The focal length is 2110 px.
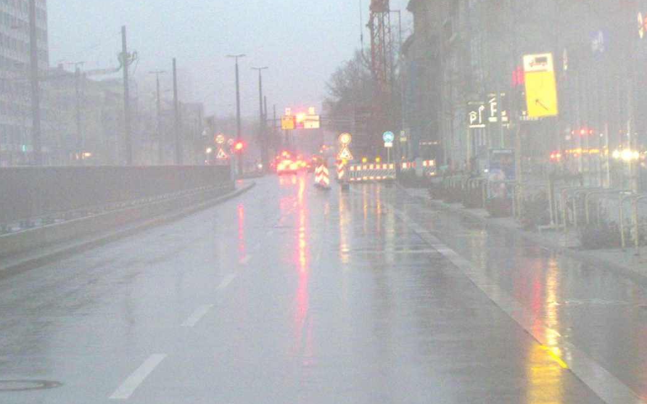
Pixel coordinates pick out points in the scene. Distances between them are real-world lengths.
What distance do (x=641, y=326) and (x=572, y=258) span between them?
6.40 ft

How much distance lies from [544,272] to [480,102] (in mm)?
3653

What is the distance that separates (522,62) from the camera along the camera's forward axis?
139 feet

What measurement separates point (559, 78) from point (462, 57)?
197 centimetres

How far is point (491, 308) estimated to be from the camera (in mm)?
42475

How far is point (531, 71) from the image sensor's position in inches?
1666

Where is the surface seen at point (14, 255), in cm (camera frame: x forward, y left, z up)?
(3064, 444, -75)

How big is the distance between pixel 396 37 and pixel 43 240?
11435 millimetres

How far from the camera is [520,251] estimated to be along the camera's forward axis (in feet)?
139

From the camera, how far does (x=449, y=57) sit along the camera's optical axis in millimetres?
42392

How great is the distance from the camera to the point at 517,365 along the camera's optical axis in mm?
42433

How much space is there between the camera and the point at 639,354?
138 ft

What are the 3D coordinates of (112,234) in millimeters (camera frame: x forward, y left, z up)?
(42635, 4226, -650)

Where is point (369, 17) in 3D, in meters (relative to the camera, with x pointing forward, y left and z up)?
(42.43, -0.93, 3.68)

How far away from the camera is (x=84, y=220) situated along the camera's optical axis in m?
40.2

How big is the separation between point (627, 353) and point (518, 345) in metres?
2.19

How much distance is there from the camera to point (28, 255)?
31730 millimetres

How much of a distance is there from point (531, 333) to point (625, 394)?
2229 millimetres
